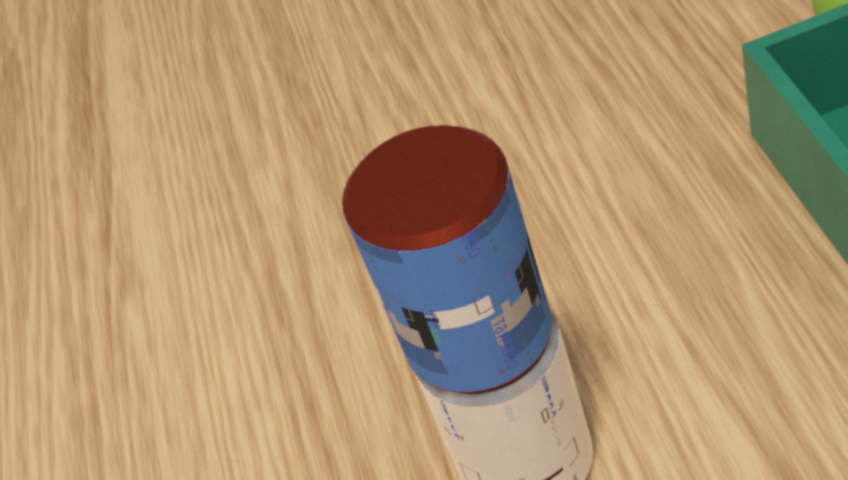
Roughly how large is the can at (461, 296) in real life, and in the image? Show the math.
True size ≈ 12.6 cm
Edges: (406, 131), (492, 388)
Size in the image = √((492 - 406)² + (388 - 131)²) = 271 px
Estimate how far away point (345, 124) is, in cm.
94.2
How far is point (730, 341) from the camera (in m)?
0.73
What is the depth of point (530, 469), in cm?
65.1
